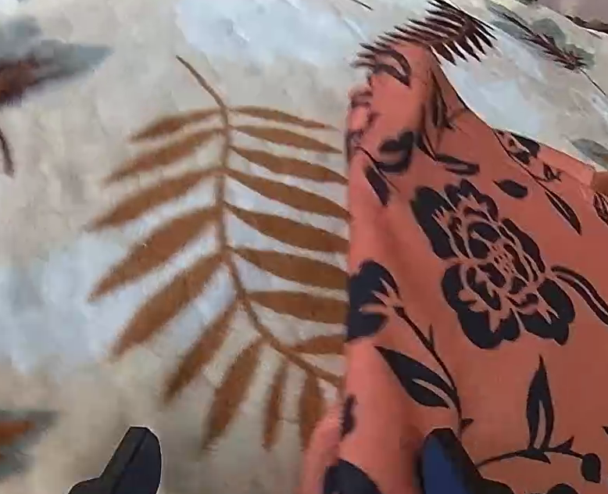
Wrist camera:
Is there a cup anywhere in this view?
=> No, there's no cup.
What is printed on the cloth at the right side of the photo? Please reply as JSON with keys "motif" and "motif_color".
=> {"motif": "flowers with leafy stems", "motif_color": "dark navy or black"}
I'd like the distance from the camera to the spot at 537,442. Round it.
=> 6 inches
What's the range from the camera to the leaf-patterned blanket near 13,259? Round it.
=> 5 inches
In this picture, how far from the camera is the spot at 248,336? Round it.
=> 6 inches
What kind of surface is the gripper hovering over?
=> It is over a soft, pale fabric surface, like bedding, printed with leaves.
